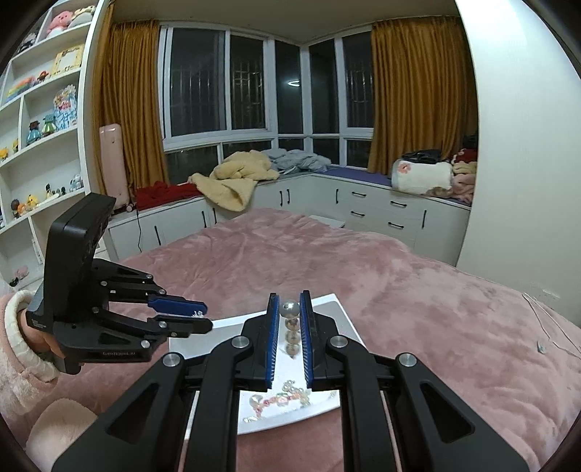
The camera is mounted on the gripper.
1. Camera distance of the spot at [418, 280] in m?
0.571m
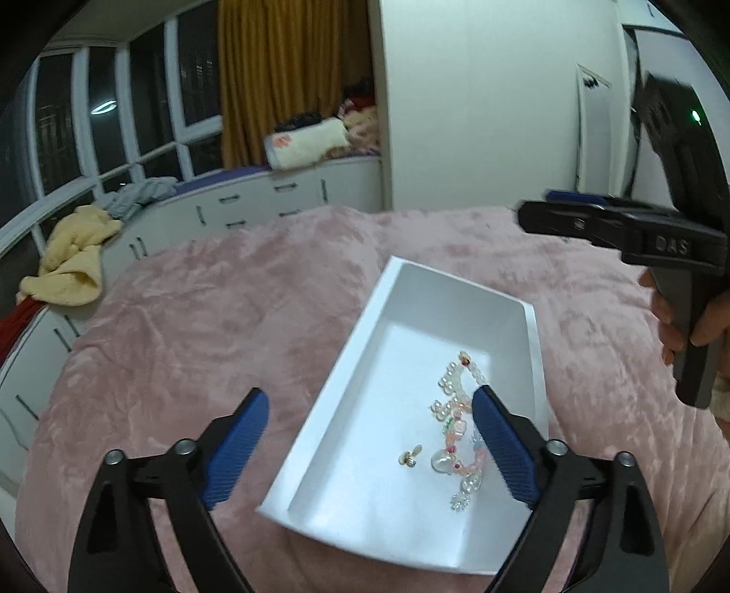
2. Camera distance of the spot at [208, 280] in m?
0.542m
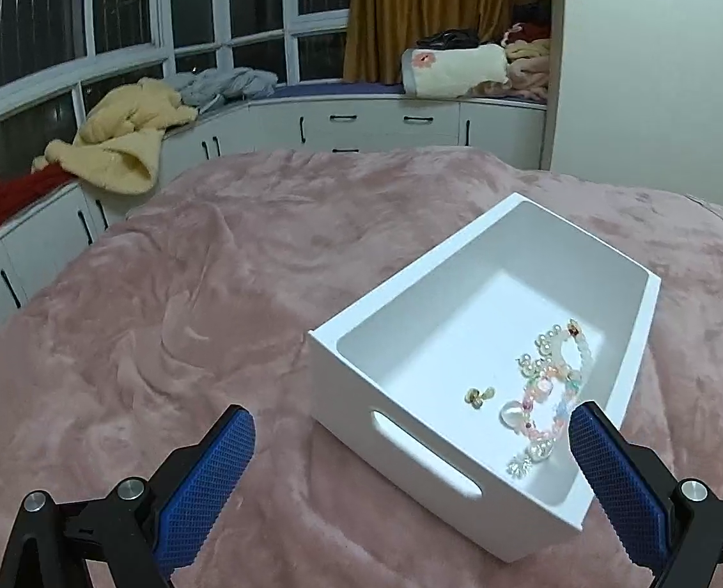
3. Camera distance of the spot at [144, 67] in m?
1.712m
